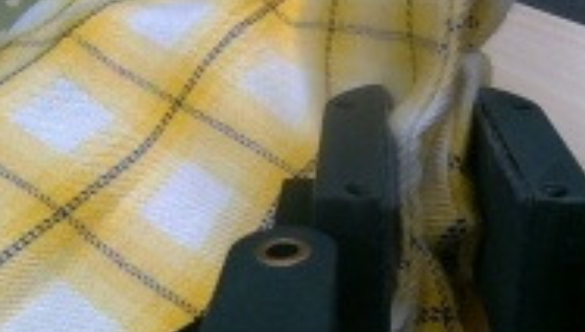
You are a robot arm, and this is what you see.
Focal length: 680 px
> From the camera's point of view, is pixel (517, 61) or pixel (358, 164) farther away?
Pixel (517, 61).
> ok so pixel (558, 295) and pixel (570, 54), which one is further away from the camera in this shot
Pixel (570, 54).
> pixel (549, 289) further than 4.2 centimetres from cam
Yep.
> Is pixel (567, 308) out past 5 centimetres from the camera?
Yep.
> Judging from the image, how far is pixel (567, 308) from pixel (549, 289)?
0.3 centimetres.
> Range to pixel (286, 252)?
7.2 centimetres.
> Give me the direct distance from pixel (570, 54) to pixel (286, 252).
34.8 centimetres.
